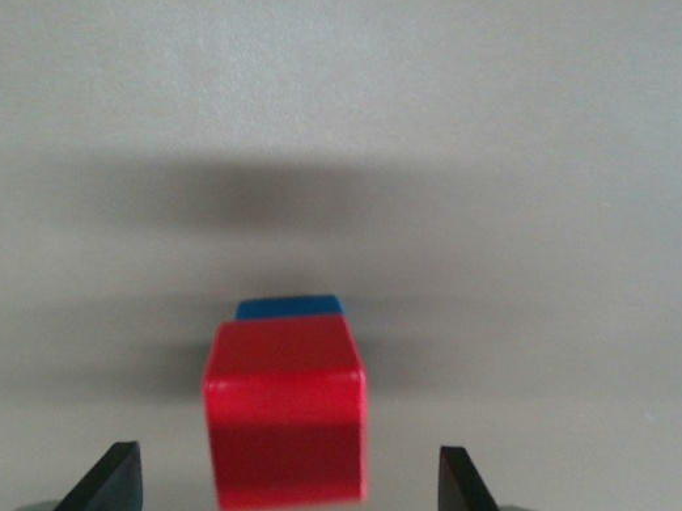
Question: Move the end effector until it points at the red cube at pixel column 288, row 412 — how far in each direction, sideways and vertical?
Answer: 0.1 cm left / 1.7 cm up

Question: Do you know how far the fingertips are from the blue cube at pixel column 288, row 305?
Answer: 8.7 cm

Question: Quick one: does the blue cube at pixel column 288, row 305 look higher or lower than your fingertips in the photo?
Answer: higher

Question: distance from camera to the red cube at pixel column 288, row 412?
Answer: 15.6 cm

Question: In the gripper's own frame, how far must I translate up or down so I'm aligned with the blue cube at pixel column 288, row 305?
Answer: 3.5 cm up

